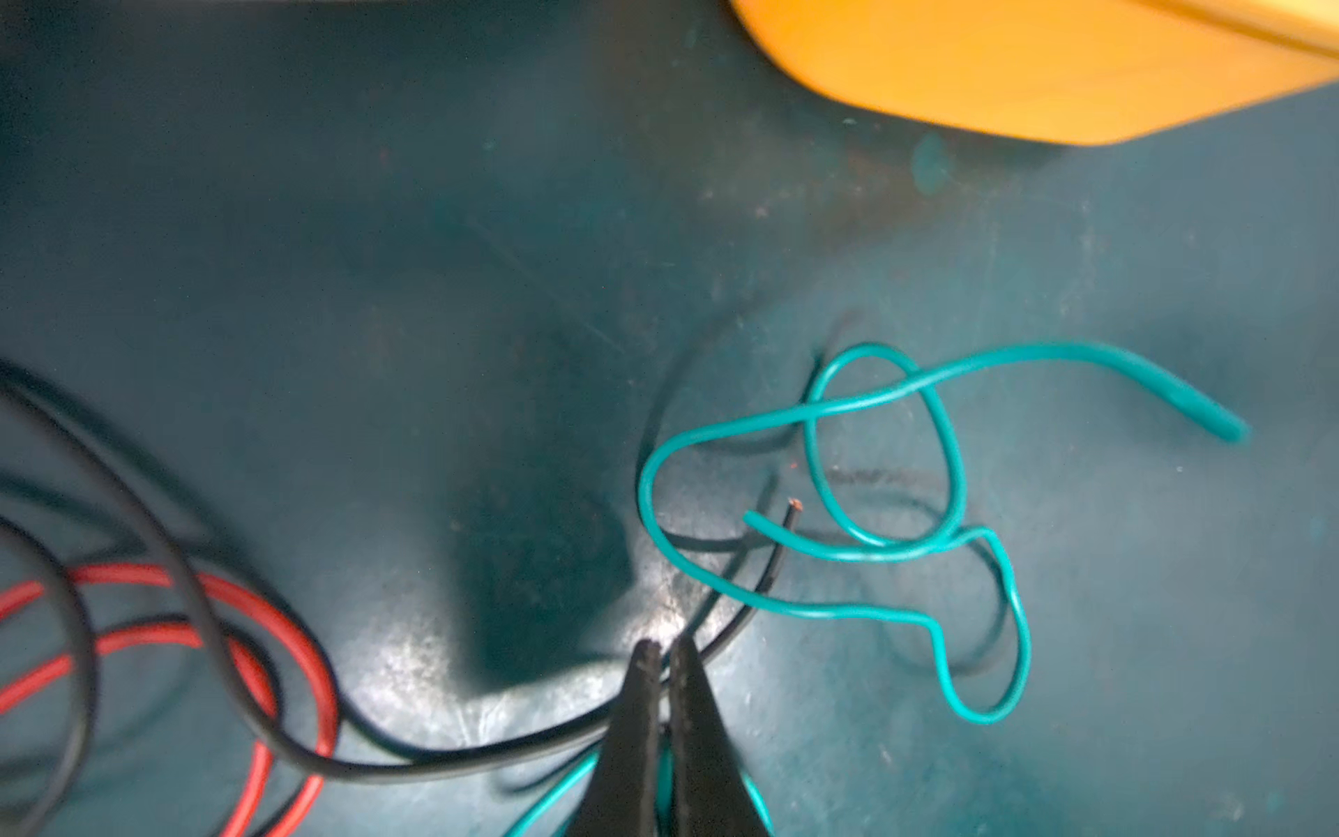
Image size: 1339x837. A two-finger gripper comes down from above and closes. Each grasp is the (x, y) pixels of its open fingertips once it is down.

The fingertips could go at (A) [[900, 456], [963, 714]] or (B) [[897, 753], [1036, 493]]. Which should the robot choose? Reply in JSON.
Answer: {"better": "B", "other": "blocked"}

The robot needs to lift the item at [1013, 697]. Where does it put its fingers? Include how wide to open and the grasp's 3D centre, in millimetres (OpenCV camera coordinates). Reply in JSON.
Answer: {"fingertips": [[868, 724], [997, 462]], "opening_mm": 77, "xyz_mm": [76, 49, 130]}

